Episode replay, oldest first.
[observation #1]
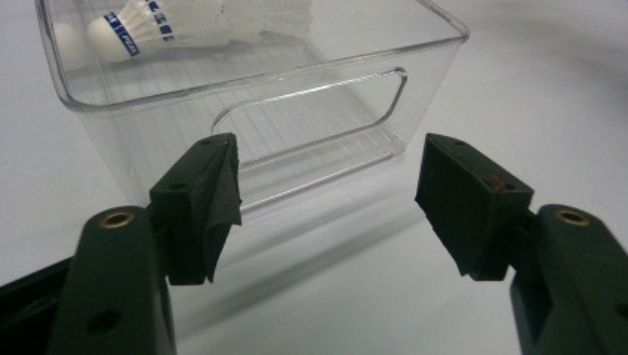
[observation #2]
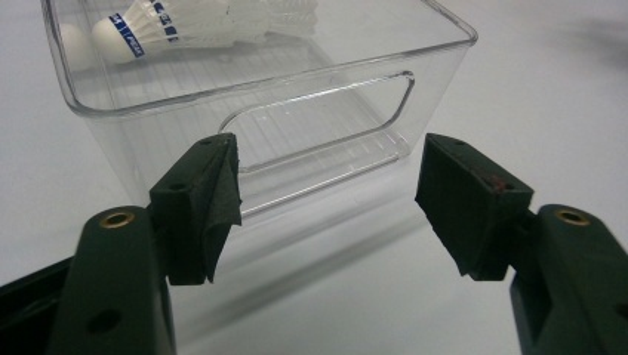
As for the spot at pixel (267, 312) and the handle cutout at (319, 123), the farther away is the handle cutout at (319, 123).
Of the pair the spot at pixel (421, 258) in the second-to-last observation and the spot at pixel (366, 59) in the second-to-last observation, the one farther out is the spot at pixel (421, 258) in the second-to-last observation.
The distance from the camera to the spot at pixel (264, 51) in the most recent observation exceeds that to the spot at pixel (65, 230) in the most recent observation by 107mm.
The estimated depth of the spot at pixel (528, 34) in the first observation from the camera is 344mm.
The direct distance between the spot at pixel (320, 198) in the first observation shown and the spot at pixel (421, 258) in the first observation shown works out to 58mm.
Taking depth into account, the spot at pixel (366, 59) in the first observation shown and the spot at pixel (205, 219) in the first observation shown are 80mm apart.
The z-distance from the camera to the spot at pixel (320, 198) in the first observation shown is 170mm.
